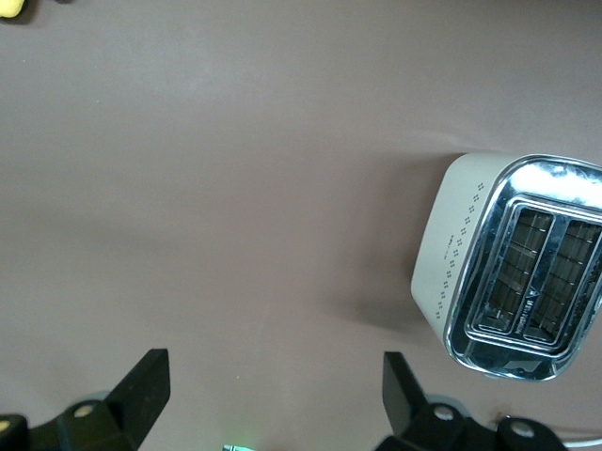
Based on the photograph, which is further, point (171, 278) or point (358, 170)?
point (171, 278)

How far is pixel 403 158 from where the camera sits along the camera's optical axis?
0.536 metres

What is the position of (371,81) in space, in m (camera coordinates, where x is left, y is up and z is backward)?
(-0.096, 0.208, -0.516)

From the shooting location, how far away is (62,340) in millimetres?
619

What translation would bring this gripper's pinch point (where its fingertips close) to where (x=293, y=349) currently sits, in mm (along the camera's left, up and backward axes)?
(6, -146, -443)

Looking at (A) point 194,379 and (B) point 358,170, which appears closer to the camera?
(B) point 358,170

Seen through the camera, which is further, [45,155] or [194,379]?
[194,379]

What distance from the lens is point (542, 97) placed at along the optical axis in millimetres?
512

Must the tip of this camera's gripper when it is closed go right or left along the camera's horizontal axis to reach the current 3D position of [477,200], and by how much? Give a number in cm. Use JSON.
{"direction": "right", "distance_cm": 20.2}

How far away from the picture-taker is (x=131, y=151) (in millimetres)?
549

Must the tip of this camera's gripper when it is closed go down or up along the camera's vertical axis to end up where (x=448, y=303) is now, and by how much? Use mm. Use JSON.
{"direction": "down", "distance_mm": 27}

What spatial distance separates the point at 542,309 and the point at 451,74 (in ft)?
1.089

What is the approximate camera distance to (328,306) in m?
0.589

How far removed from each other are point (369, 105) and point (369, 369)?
0.424 meters

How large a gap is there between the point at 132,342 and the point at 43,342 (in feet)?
0.513

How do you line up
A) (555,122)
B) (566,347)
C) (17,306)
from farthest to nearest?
(17,306), (555,122), (566,347)

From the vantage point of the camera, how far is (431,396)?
0.613m

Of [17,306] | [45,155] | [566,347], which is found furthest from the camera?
[17,306]

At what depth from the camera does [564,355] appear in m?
0.398

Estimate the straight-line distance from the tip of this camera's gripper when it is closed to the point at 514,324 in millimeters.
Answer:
341

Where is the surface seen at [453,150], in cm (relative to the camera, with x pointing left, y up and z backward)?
(-22.0, 11.2, -53.1)

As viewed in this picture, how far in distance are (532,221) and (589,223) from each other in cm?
5.1

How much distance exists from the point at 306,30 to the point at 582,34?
0.379 m

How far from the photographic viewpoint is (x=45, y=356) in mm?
627

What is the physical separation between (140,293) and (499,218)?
0.533m

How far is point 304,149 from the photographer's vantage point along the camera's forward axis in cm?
53.9

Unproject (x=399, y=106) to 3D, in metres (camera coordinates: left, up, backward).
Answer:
(-0.138, 0.173, -0.522)
